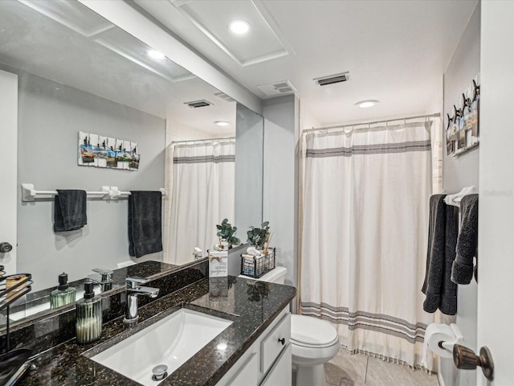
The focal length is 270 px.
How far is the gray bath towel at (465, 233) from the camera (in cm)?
104.9
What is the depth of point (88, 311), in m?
0.963
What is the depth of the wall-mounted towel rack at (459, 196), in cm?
129.2
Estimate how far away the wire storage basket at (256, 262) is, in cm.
205.3
